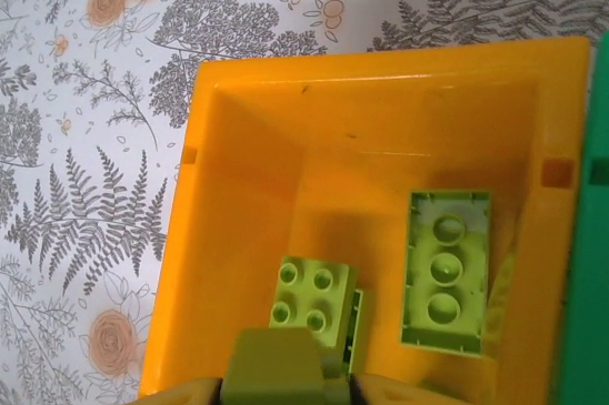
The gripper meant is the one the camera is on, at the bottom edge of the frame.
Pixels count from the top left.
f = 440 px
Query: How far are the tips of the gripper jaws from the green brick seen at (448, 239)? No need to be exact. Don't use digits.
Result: Eleven centimetres
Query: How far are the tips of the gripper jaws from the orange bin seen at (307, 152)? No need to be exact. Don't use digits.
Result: Fourteen centimetres
